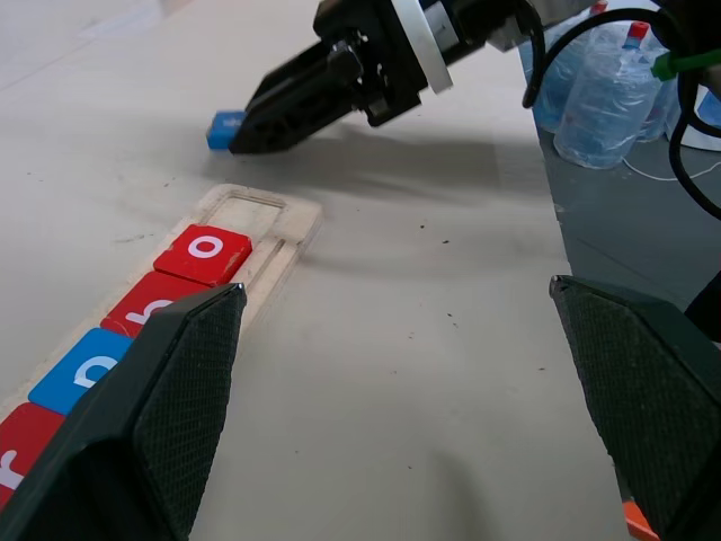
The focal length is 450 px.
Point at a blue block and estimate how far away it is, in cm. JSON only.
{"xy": [224, 130], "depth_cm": 23.4}
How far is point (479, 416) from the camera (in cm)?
14.7
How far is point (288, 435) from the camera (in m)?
0.141
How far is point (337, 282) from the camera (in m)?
0.192
